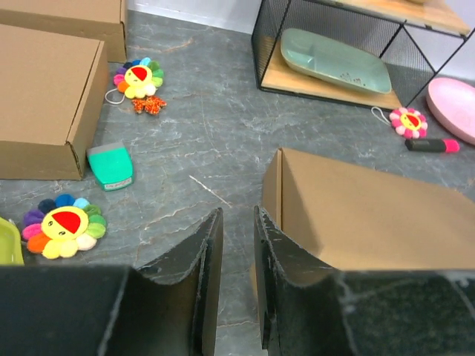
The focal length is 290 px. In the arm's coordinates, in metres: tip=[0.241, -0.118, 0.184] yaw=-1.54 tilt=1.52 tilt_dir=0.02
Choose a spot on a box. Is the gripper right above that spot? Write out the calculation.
Box: at (371, 215)
Spot straight below the gripper: (195, 300)
Offset right in the image ≈ 0.135 m
Offset up in the image ≈ 0.052 m
Image right, in the arm's axes = (cos(yaw), sin(yaw)) = (cos(-1.54), sin(-1.54)) = (0.031, -1.000)
Image up, in the arm's axes = (-sin(yaw), cos(yaw)) = (1.000, 0.031)
Move = offset right × image right + offset up × image up = 0.135 × (0.031, -1.000) + 0.052 × (1.000, 0.031) = (0.056, -0.133) m
Target = tip + move = (0.241, -0.118) + (0.056, -0.133) = (0.297, -0.251) m
Length of the move = √(0.056² + (-0.133)²) = 0.144 m
Lined up (within 0.02 m)? 0.144 ≥ 0.02, so no
